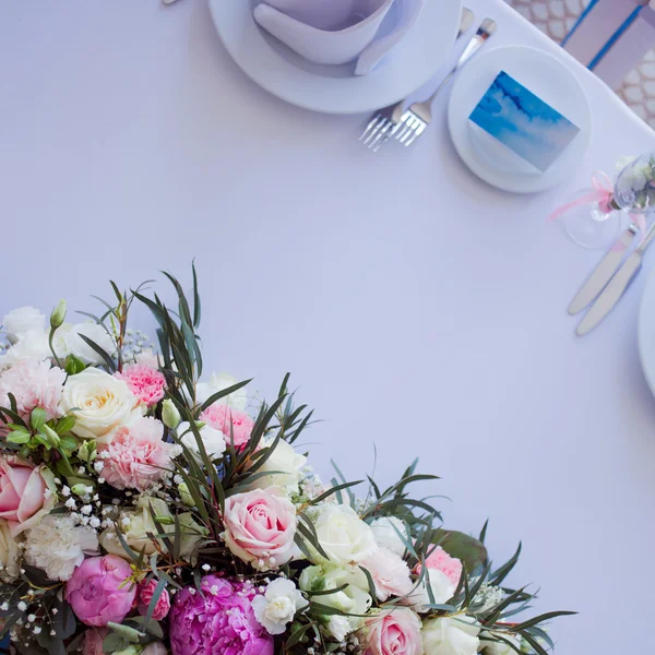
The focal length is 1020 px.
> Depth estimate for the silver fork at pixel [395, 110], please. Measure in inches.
around 46 inches
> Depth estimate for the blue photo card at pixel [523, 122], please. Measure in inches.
around 45 inches
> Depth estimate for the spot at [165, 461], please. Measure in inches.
around 35 inches
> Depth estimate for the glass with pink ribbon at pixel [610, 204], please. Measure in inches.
around 47 inches
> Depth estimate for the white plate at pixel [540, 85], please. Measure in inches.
around 47 inches
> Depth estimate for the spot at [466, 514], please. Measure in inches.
around 45 inches
